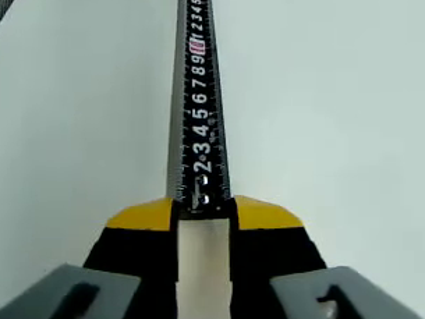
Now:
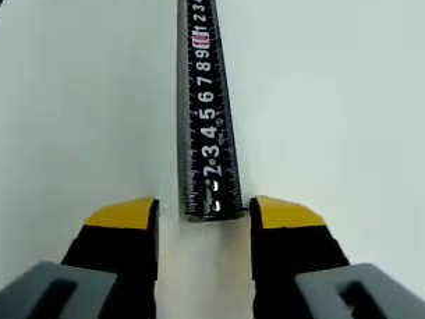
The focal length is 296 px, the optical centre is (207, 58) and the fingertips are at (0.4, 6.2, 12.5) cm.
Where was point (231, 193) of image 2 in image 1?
[220, 187]
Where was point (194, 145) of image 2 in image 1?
[185, 141]
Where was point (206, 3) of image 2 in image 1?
[204, 14]
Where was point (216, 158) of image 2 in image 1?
[207, 154]
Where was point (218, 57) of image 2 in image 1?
[212, 64]
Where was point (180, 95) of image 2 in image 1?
[175, 96]
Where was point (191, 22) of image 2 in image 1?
[189, 30]
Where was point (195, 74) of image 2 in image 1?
[191, 77]
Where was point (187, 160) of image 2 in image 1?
[178, 155]
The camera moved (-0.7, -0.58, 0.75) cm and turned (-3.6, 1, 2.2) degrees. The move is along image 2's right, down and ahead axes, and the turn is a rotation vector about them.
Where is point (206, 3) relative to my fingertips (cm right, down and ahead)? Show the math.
Match in image 1: (204, 14)
Lens distortion: small
With the camera's turn undone = (204, 14) rotated by (3.6, -1, -2.2) degrees = (197, -5)
Shift in x = 197 - 206 = -9 px, too small to triangulate
Depth by eye ~ 20.4 cm
Right of the camera = (x - centre x) * depth / focal length = (206 - 207) * 20.4 / 296 = -0.1 cm
Down from the camera = (y - centre y) * depth / focal length = (3 - 58) * 20.4 / 296 = -3.8 cm
From the fingertips = (right, down, depth) - fingertips = (-0.1, -3.8, 20.4) - (0.4, 6.2, 12.5) = (-0.5, -10.0, 7.9) cm
Between the fingers? no
